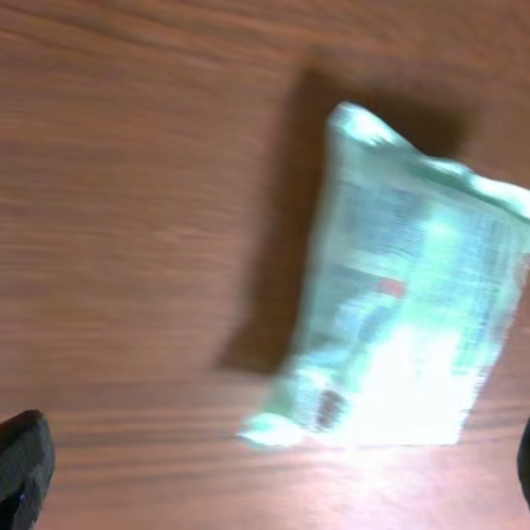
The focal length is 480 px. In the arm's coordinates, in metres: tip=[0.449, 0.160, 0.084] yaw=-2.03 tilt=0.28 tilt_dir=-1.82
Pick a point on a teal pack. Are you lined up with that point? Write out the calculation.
Teal pack: pixel (432, 233)
Where the gripper would land: (216, 272)
Gap right in the picture ≈ 0.072 m
Gap up in the picture ≈ 0.018 m
Picture right, in the arm's axes = (cos(yaw), sin(yaw)) = (cos(-2.03), sin(-2.03)) = (-0.443, -0.896)
Picture up, in the arm's axes = (-sin(yaw), cos(yaw)) = (0.896, -0.443)
Move = gap right · picture right + gap up · picture up = 0.072 · (-0.443, -0.896) + 0.018 · (0.896, -0.443) = (-0.016, -0.072) m
Goal = tip + move = (0.449, 0.160) + (-0.016, -0.072) = (0.433, 0.088) m
Distance to move = √((-0.016)² + (-0.072)²) = 0.074 m
Lined up (within 0.02 m)? 0.074 ≥ 0.02, so no
